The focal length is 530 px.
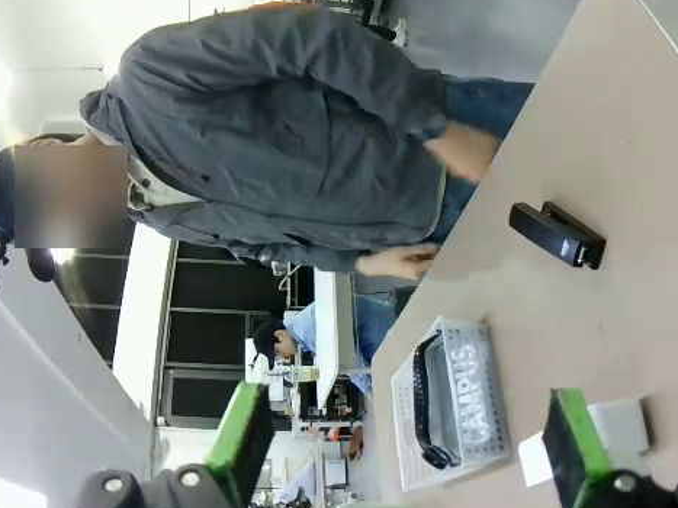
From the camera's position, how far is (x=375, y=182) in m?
0.917

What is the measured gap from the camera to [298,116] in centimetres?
86.8

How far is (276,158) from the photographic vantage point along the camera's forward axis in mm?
877

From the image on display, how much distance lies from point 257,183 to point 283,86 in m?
0.173

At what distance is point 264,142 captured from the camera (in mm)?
865

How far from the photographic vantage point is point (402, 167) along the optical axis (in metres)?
0.916

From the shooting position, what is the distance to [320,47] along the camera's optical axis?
0.765 m

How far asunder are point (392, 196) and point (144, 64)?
0.489m

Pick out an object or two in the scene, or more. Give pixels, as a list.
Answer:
- white basket [402,436]
- grey pouch [443,396]

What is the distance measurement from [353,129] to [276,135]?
0.428ft

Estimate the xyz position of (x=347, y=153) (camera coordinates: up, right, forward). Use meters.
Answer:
(0.172, 0.014, 0.893)

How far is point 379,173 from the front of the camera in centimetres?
91.0

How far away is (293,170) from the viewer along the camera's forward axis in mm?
890

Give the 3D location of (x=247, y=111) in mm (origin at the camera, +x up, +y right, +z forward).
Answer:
(236, -153, 848)
